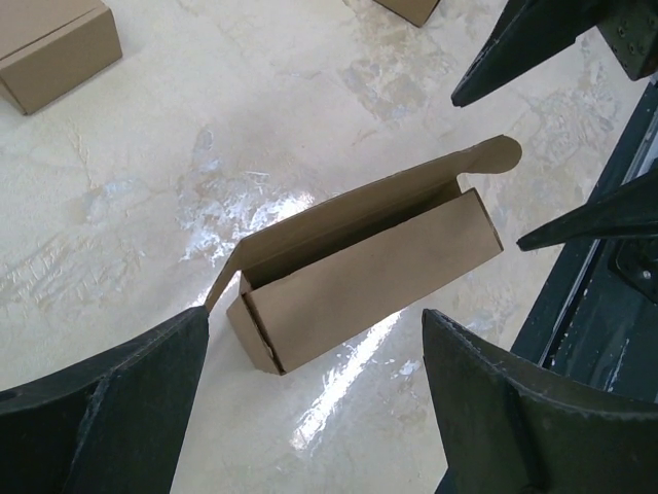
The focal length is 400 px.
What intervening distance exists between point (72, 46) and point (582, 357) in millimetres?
509

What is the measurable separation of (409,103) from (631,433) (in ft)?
1.36

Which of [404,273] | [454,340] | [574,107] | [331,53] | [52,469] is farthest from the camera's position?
[574,107]

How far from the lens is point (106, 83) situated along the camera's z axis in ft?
1.08

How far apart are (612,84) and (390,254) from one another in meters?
0.49

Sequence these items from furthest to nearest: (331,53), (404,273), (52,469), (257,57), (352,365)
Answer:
(331,53) → (257,57) → (352,365) → (404,273) → (52,469)

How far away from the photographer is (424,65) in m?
0.44

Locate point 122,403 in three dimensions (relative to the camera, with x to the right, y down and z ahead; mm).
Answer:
(-47, 34, 87)

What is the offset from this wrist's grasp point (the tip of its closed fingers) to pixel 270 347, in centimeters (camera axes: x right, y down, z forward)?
(-2.7, 2.9, 7.2)

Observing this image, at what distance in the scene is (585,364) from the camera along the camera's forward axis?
0.38 meters

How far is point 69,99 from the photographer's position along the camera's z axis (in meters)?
0.32

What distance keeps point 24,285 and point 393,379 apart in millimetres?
279

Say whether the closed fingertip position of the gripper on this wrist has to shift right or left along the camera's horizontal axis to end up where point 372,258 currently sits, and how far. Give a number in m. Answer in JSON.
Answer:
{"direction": "right", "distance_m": 0.031}

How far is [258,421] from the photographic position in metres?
0.29

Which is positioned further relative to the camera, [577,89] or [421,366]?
[577,89]

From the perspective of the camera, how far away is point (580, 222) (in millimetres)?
179

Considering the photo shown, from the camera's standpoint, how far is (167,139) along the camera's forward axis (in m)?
0.33

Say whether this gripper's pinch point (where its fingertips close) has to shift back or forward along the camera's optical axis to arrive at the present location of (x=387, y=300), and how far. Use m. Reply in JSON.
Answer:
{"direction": "forward", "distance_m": 0.099}

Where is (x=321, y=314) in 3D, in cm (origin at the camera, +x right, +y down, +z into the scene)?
(-0.8, 3.7, 23.2)

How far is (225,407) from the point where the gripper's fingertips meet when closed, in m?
0.18

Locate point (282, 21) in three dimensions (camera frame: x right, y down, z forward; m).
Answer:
(-0.054, -0.230, 0.400)

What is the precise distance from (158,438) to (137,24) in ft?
1.23

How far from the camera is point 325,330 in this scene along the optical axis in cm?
23.0

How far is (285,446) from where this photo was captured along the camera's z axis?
29.1 cm

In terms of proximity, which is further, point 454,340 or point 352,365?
point 352,365

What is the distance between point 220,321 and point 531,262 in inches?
12.08
